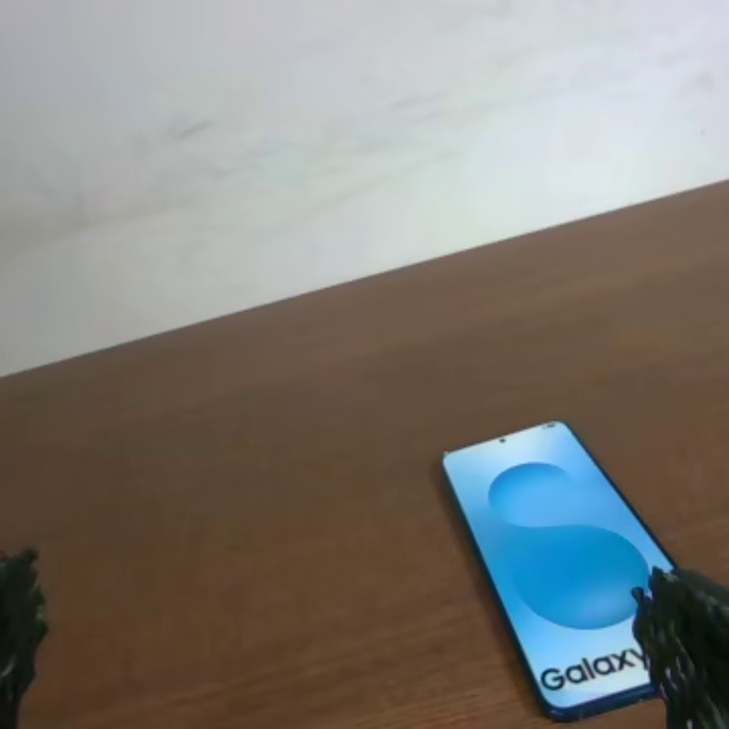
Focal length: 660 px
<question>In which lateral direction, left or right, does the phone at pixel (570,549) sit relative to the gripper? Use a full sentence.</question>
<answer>The phone at pixel (570,549) lies to the gripper's right.</answer>
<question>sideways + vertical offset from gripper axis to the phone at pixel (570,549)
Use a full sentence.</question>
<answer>To center the phone at pixel (570,549) on the tool axis, the gripper moves 9.9 cm to the right and 13.5 cm down.</answer>
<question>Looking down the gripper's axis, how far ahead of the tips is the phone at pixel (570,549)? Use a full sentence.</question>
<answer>Ignoring sideways offset, the phone at pixel (570,549) is ahead of the fingertips along the gripper's axis by 16.2 cm.</answer>
